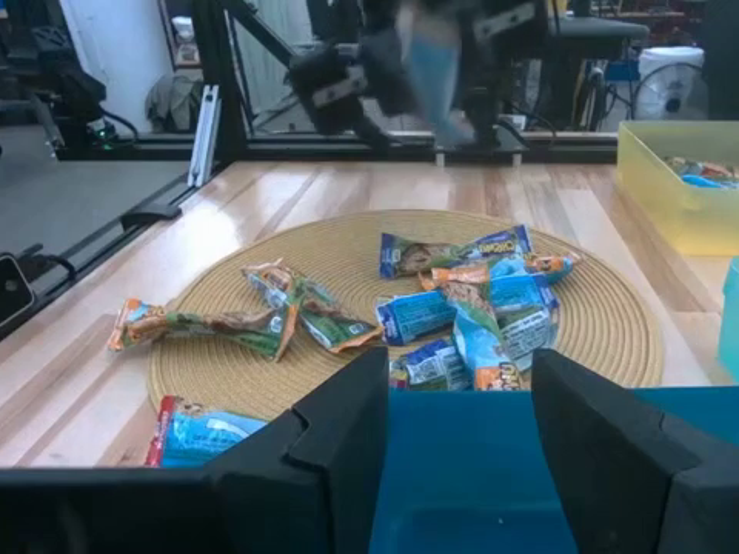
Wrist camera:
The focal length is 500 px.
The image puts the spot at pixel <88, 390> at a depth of 33 centimeters.
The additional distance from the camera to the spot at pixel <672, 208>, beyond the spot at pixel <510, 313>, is 12 centimeters.
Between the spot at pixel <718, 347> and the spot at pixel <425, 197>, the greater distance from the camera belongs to the spot at pixel <425, 197>.
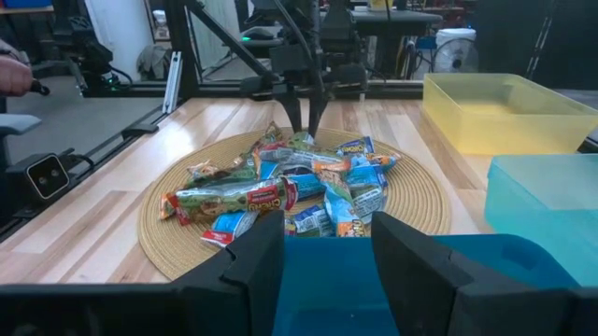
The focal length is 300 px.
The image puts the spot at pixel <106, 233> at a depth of 32 centimeters.
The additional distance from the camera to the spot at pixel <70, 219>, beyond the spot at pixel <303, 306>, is 11 centimeters.
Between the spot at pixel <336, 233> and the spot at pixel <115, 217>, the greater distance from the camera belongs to the spot at pixel <115, 217>.
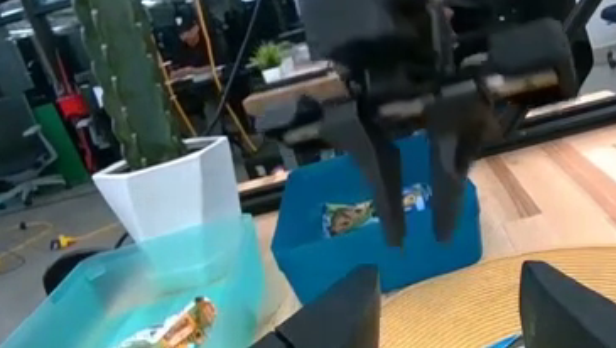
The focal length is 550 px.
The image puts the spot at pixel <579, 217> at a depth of 48 centimeters.
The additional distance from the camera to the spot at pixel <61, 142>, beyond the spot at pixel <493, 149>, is 376 centimeters.
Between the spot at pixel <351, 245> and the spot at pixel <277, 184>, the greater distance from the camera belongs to the spot at pixel <277, 184>.
